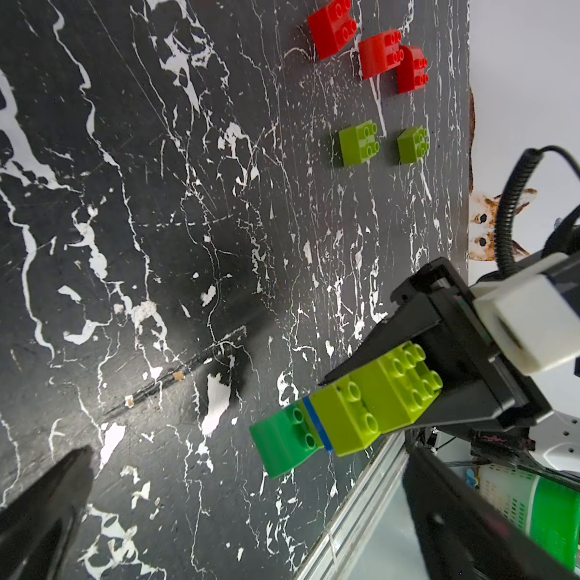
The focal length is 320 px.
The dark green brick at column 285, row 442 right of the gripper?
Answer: Yep.
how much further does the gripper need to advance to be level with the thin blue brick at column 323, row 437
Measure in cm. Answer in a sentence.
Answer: Projected onto the approach axis, the distance from the fingertips to the thin blue brick at column 323, row 437 comes to 5.7 centimeters.
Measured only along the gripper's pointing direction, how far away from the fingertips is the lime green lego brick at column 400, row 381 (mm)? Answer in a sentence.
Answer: The gripper's remaining advance to be level with the lime green lego brick at column 400, row 381 is 64 millimeters.
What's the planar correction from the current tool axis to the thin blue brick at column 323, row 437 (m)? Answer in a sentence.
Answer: Aligning the claw with the thin blue brick at column 323, row 437 in the gripper's own frame takes 0.039 meters right and 0.058 meters down.
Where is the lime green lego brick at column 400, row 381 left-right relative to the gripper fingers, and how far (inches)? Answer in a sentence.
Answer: In the left-right direction, the lime green lego brick at column 400, row 381 is displaced from the claw by 3.0 inches right.
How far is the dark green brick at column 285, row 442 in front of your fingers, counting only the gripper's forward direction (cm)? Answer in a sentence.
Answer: The fingertips would come level with the dark green brick at column 285, row 442 after a forward move of 6.2 centimeters.
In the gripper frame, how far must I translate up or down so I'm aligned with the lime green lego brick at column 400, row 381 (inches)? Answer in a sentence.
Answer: The gripper's vertical error to the lime green lego brick at column 400, row 381, expressed in its own frame, is 1.1 inches down.
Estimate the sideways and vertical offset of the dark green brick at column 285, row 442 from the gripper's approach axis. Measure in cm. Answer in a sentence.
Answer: Aligning the claw with the dark green brick at column 285, row 442 in the gripper's frame takes 1.9 centimeters right and 6.7 centimeters down.
